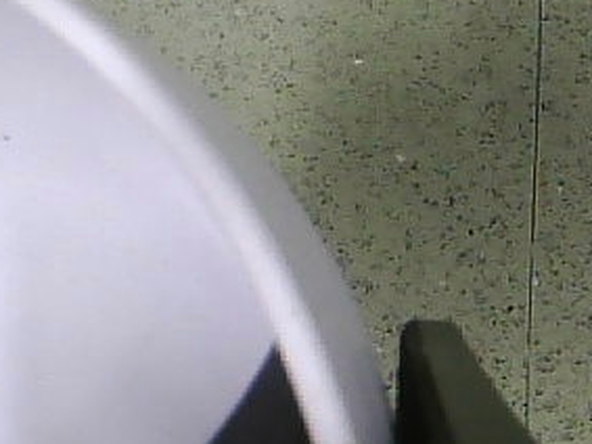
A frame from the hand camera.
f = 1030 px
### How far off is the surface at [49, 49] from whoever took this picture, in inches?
I'd say 5.3 inches.

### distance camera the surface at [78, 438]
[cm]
I'd say 15.2 centimeters.

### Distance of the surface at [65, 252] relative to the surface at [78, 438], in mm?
Roughly 26 millimeters.

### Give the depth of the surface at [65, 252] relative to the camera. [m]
The depth is 0.152 meters.

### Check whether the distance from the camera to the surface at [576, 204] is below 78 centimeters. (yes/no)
Yes

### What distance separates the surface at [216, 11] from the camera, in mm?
About 459 millimeters.

